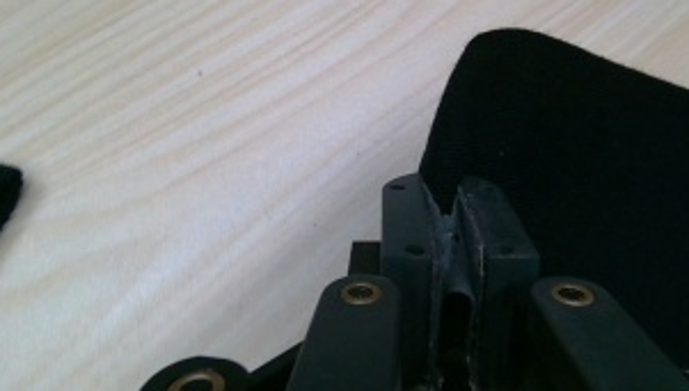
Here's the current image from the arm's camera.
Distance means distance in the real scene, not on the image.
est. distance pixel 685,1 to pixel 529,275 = 20 centimeters
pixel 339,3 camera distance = 20 centimeters
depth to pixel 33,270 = 15 centimeters
